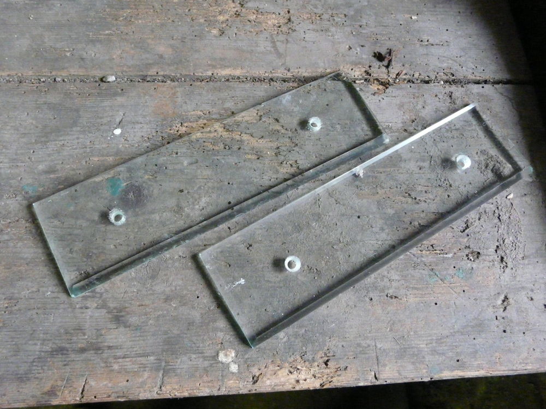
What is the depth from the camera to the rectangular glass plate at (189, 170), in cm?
38.4
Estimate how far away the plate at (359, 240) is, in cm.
38.0
